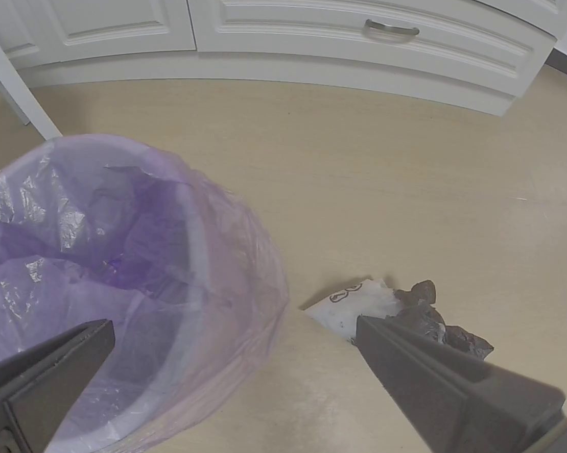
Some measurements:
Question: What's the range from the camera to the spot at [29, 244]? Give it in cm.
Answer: Around 17.0 cm.

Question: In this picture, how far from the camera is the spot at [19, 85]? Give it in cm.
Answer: Around 20.3 cm.

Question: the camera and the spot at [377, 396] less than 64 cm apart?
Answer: Yep.

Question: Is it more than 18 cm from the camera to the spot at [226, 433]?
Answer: Yep.

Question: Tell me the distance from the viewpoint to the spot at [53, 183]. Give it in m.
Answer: Around 0.171 m.

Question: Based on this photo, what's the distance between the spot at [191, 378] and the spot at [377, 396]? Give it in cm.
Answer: Around 30.6 cm.

